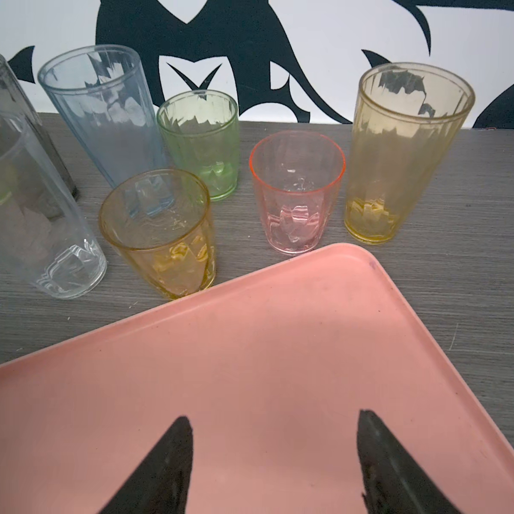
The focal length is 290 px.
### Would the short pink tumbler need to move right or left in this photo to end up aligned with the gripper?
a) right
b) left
b

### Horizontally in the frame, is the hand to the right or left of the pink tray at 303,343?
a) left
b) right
a

